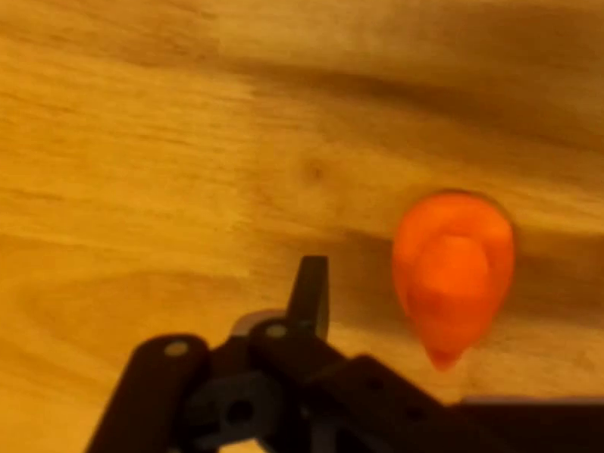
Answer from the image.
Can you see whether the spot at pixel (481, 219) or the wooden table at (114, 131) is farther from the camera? wooden table at (114, 131)
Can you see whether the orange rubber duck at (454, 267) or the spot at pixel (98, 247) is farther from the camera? spot at pixel (98, 247)
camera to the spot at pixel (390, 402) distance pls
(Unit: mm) 86
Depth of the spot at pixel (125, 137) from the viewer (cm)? 19.1
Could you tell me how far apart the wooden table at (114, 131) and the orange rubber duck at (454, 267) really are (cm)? 11.9
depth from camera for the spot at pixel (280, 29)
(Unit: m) 0.163
